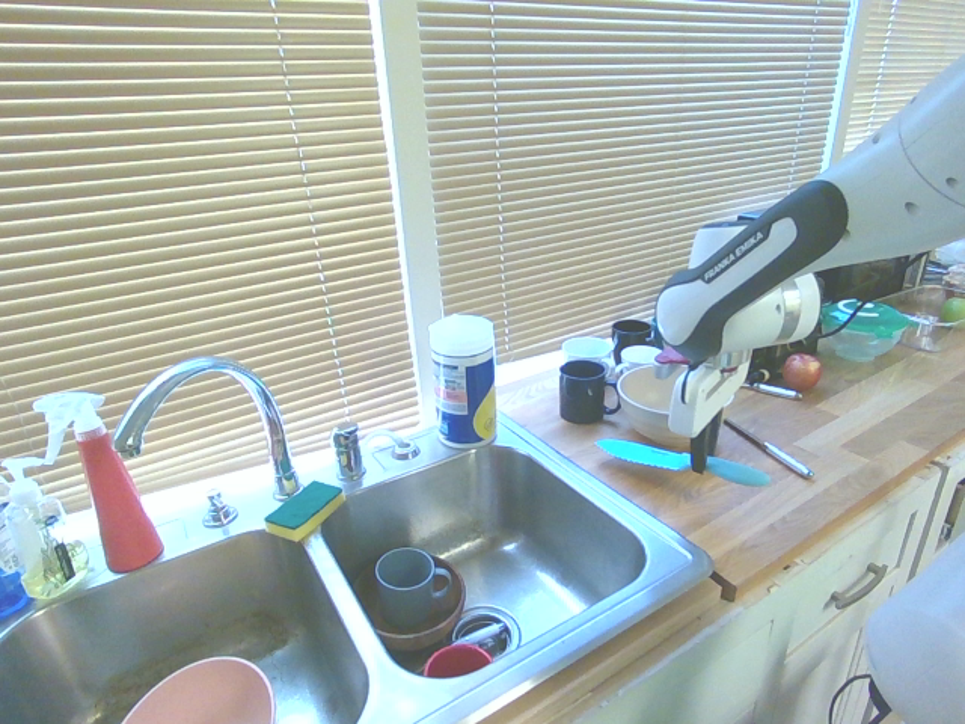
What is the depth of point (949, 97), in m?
0.393
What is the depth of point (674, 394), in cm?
73.5
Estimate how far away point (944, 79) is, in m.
0.403
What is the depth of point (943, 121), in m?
0.397
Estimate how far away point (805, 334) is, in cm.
65.1
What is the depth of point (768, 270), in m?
0.517
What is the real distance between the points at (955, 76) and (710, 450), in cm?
54.9
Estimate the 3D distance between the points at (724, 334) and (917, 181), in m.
0.222
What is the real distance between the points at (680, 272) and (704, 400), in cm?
19.8
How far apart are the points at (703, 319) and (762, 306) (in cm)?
7.2
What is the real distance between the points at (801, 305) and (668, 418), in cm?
20.5
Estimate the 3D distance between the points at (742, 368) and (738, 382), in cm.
2.1
